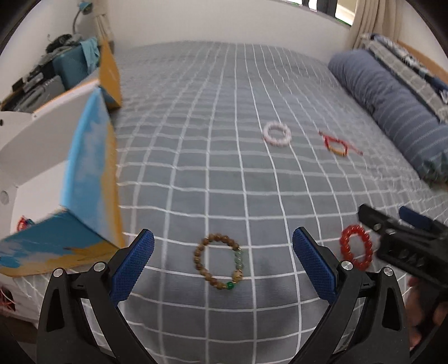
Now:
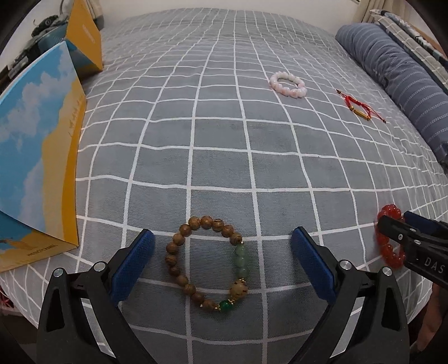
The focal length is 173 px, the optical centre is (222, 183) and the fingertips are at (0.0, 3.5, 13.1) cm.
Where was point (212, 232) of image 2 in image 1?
[221, 243]
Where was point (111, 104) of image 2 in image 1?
[141, 148]
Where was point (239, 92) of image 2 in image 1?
[239, 146]
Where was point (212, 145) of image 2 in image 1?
[221, 188]
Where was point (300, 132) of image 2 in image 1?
[281, 177]
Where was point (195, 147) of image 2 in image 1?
[209, 189]
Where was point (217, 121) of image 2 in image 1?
[224, 171]
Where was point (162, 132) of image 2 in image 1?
[186, 177]
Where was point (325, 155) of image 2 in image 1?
[299, 192]
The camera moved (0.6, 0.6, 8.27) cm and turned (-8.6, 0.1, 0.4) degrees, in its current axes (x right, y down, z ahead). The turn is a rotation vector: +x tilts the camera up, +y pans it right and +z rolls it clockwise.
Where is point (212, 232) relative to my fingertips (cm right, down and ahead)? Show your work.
Match in image 1: (221, 243)
Lens distortion: too large to triangulate
Estimated depth ≈ 11.5 cm
Right of the camera = (x - centre x) × depth / focal length = (212 - 222) × 11.5 / 173 = -0.7 cm
Down from the camera = (y - centre y) × depth / focal length = (232 - 183) × 11.5 / 173 = 3.3 cm
Offset = (right, down, depth) - fingertips = (-0.7, 3.3, 11.5) - (0.0, 3.5, 13.1) = (-0.7, -0.2, -1.6) cm
Between the fingers? yes
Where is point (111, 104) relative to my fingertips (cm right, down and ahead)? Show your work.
Match in image 1: (141, 148)
Lens distortion: too large to triangulate
Estimated depth ≈ 17.5 cm
Right of the camera ≈ -14.7 cm
Down from the camera ≈ -10.5 cm
Offset = (right, down, depth) - fingertips = (-14.7, -10.5, 17.5) - (0.0, 3.5, 13.1) = (-14.7, -14.0, 4.4) cm
Between the fingers? no
